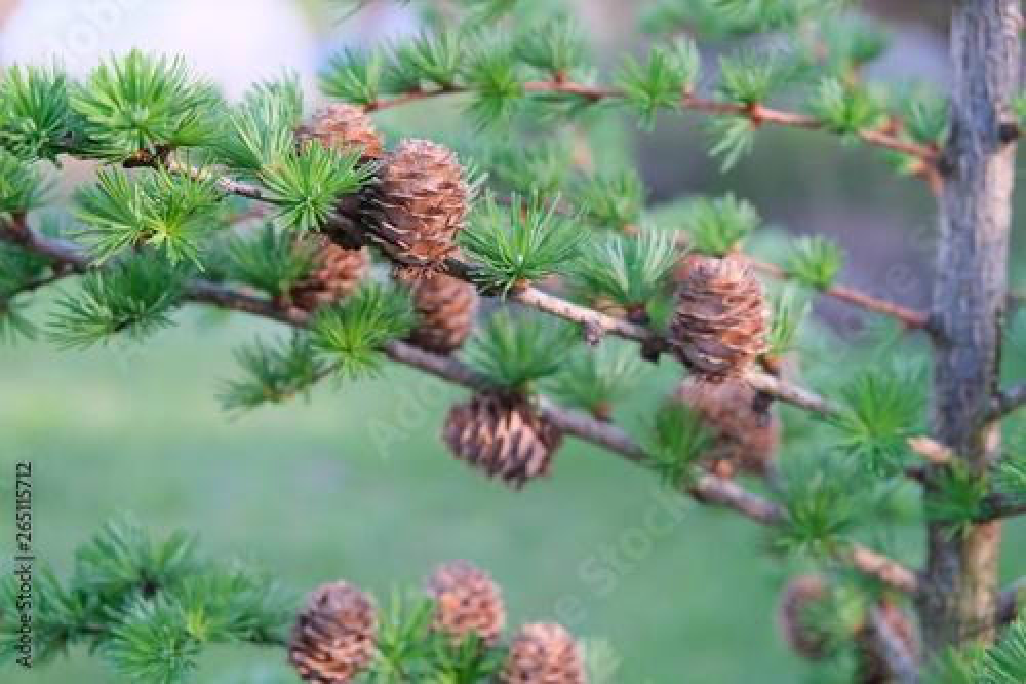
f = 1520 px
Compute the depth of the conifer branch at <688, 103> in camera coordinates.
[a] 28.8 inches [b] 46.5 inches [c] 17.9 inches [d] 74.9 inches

[c] 17.9 inches

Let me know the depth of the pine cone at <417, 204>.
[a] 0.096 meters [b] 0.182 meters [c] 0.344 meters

[c] 0.344 meters

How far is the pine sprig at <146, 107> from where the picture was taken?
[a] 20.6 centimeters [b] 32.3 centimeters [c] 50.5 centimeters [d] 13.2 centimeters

[b] 32.3 centimeters

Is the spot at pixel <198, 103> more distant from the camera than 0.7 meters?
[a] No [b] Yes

[a] No

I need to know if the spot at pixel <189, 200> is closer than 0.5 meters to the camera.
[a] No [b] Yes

[b] Yes

